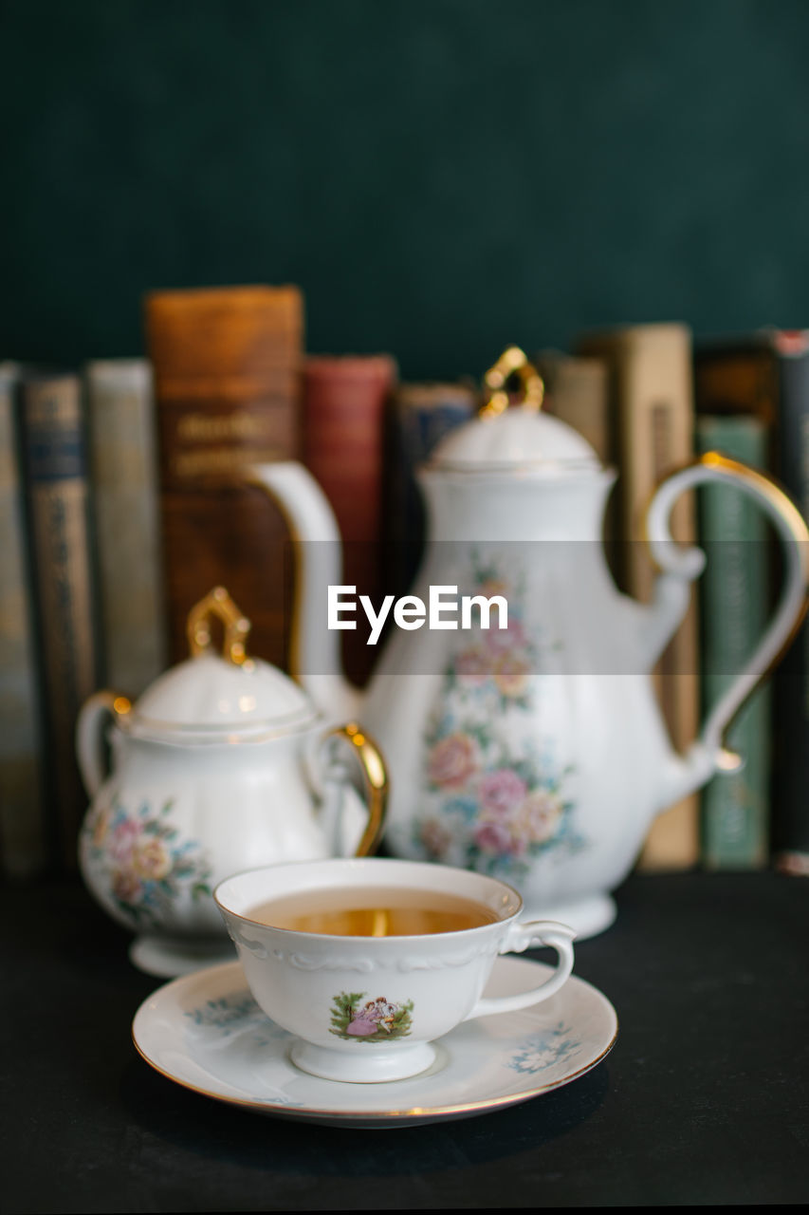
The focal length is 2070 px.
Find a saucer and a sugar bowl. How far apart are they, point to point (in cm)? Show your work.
Saucer: at (453, 1084), depth ≈ 66.7 cm
Sugar bowl: at (211, 791), depth ≈ 77.6 cm
Gap across the image ≈ 12.2 cm
Depth gap = 77.6 − 66.7 = 10.9 cm
Straight-line distance = √(gap across the image² + depth gap²) = √(12.2² + 10.9²) = 16.4 cm
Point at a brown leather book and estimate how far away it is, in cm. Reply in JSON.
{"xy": [215, 446], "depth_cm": 87.0}
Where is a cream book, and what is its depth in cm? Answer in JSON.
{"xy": [640, 469], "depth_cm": 88.7}
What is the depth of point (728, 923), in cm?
83.9
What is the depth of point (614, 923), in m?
0.837
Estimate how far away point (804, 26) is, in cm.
97.0
